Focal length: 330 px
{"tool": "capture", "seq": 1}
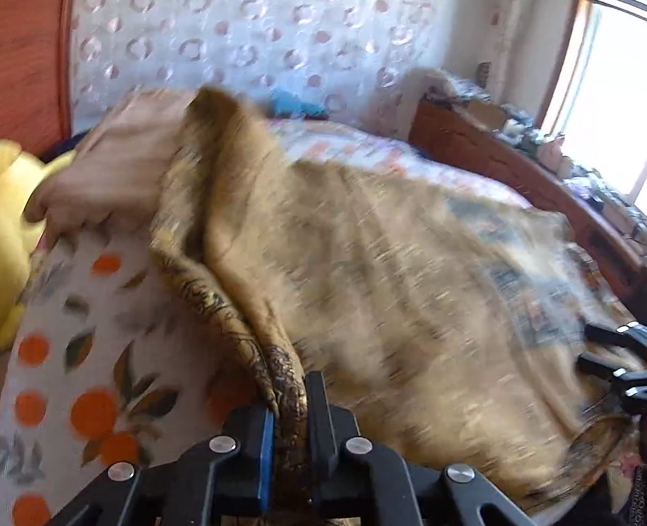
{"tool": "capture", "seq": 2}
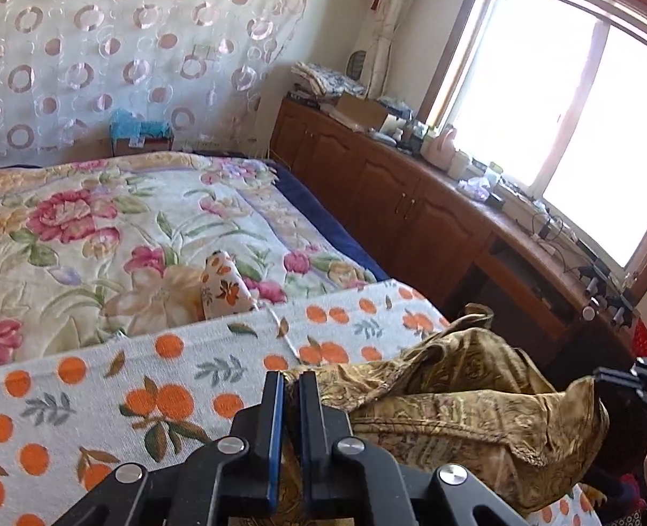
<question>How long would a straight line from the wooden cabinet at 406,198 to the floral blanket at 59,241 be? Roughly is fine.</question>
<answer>roughly 51 inches</answer>
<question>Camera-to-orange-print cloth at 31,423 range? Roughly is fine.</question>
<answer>roughly 5 inches</answer>
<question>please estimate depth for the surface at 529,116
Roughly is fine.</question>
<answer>roughly 54 inches</answer>
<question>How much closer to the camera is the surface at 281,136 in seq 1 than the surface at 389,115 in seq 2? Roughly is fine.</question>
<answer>15 inches</answer>
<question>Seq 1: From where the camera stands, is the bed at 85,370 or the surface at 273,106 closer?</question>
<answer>the bed at 85,370</answer>
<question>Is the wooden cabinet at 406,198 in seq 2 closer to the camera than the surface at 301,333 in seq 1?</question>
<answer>no</answer>
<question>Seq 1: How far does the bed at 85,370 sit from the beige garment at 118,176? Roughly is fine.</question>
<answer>roughly 5 inches</answer>
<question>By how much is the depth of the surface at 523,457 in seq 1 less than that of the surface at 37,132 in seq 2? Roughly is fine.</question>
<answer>37 inches</answer>
